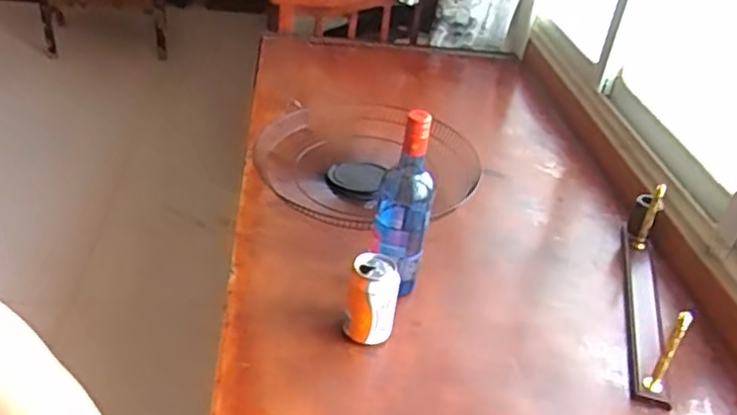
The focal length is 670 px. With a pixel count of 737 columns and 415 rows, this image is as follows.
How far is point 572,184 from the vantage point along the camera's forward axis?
1.373 meters

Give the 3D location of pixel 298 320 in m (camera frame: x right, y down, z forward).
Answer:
(-0.098, 0.158, 0.937)

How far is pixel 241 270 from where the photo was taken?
3.338 feet

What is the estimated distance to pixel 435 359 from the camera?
899 mm

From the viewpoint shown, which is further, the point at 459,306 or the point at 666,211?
the point at 666,211

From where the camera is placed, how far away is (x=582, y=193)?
1.336 m

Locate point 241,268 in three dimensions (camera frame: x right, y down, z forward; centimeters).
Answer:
(-19.5, 9.4, 102.6)

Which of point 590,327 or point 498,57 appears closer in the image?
point 590,327

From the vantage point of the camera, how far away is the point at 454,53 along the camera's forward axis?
1.951m

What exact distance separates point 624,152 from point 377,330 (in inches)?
32.44

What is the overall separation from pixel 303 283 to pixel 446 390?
0.276 m

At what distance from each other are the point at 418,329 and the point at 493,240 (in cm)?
28.8

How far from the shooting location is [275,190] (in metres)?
1.174

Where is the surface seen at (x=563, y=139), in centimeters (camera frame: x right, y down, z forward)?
(44.1, -15.5, 151.5)

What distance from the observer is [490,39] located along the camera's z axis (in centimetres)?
185.4

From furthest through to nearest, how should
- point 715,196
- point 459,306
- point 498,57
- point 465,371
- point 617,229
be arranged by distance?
1. point 498,57
2. point 715,196
3. point 617,229
4. point 459,306
5. point 465,371

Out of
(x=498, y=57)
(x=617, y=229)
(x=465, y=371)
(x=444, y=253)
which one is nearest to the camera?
(x=465, y=371)

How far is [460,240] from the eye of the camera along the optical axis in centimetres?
112.0

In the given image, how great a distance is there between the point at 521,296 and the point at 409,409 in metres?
0.304

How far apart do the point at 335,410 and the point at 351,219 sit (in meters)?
0.364

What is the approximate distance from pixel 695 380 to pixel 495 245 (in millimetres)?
360

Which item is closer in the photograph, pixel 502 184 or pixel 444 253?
pixel 444 253

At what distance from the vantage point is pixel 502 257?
111.7cm
